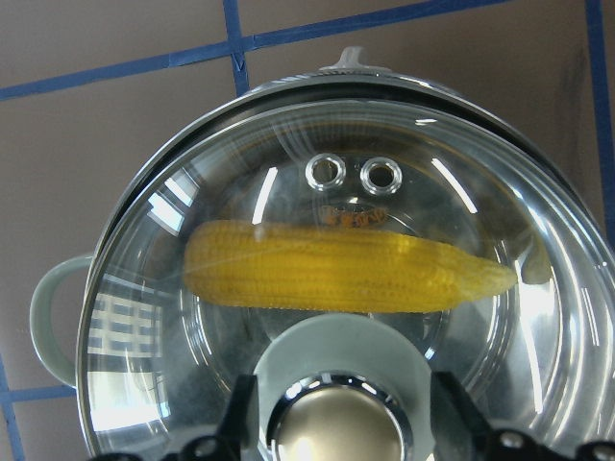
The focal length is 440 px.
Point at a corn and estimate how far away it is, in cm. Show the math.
Pixel: (270, 264)
Endpoints: (184, 260), (515, 278)
Size in pixels = sqrt((515 - 184)^2 + (278 - 260)^2) = 331 px
Real size: about 17.6 cm
Distance from the camera = focal length * real size / size in pixels = 440 * 17.6 / 331 = 23.4 cm
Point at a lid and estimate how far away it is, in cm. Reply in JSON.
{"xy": [356, 172], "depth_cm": 22.7}
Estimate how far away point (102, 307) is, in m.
0.204
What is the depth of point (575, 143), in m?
0.300
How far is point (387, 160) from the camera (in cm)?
21.8
